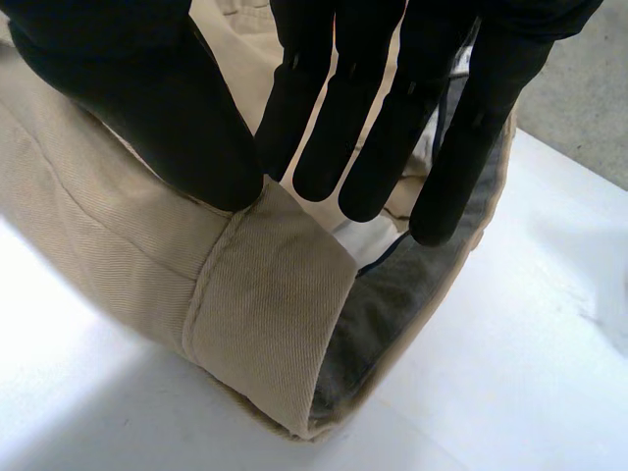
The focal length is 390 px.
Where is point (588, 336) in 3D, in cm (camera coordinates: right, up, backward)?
(16.5, -6.2, -22.7)

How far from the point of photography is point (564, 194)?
1.273 feet

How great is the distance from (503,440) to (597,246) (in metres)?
0.231

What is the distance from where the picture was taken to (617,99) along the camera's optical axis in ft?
1.618

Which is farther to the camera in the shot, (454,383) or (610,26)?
(610,26)

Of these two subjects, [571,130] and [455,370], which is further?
[571,130]

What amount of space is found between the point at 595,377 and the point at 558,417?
43 millimetres

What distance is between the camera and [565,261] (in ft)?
0.923

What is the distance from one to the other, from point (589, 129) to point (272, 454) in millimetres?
592

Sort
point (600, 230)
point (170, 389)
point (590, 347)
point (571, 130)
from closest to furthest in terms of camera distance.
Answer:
1. point (170, 389)
2. point (590, 347)
3. point (600, 230)
4. point (571, 130)

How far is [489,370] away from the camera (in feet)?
0.615

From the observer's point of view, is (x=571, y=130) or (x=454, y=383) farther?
(x=571, y=130)

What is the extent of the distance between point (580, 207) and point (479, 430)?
0.995 ft

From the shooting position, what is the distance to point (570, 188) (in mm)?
407

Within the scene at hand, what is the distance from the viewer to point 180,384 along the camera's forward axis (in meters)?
0.136

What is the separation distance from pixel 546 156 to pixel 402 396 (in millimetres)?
424

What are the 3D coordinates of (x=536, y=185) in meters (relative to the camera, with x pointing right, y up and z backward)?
(0.223, 0.046, -0.379)

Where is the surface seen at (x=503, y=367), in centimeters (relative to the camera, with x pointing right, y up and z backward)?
(9.6, -6.7, -19.1)

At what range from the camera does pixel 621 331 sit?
240 millimetres

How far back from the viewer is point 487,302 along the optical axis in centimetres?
22.0

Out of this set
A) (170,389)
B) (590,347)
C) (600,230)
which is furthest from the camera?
(600,230)

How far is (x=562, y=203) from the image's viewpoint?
14.44 inches

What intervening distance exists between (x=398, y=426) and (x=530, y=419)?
7.0cm
